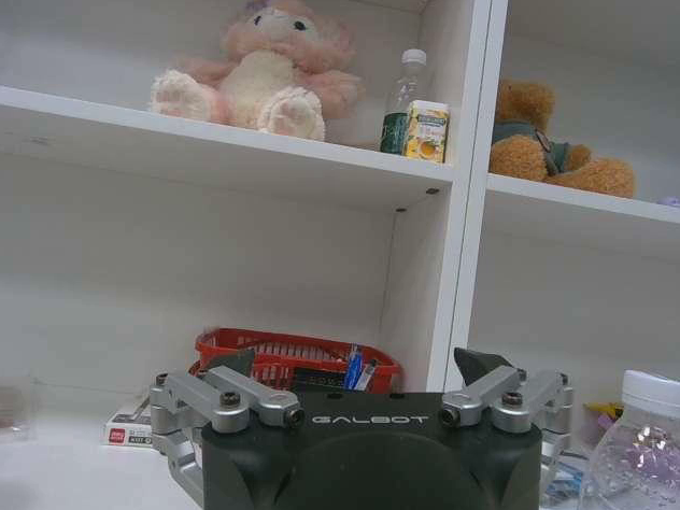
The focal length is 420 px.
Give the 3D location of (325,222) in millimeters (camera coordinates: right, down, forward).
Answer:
(-23, -51, 668)

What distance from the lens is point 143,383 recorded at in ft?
2.037

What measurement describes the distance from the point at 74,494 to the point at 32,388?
0.948ft

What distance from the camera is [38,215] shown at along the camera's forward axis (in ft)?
2.020

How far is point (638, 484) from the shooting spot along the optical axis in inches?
8.66

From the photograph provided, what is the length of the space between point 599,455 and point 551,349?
0.518 m

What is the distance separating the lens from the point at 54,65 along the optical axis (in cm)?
63.1

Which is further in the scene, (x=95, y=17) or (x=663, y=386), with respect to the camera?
(x=95, y=17)

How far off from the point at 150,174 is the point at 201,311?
0.219 m

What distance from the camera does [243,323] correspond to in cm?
64.4

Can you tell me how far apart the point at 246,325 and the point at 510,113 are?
504 millimetres

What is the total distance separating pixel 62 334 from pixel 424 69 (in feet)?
2.103

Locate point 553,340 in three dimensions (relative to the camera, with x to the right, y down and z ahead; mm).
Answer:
(362, 146, 714)

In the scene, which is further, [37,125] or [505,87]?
[505,87]

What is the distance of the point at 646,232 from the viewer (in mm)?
556

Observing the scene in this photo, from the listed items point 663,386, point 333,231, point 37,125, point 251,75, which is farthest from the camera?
point 333,231

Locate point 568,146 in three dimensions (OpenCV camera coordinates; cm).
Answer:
(34.3, -16.2, 63.5)

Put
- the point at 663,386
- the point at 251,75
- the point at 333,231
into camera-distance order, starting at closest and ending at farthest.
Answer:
the point at 663,386 → the point at 251,75 → the point at 333,231

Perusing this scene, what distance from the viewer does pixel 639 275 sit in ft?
2.425

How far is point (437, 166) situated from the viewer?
1.479 ft

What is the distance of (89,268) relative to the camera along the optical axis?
621 millimetres

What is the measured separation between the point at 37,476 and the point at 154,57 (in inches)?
22.74

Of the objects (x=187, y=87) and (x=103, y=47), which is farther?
(x=103, y=47)
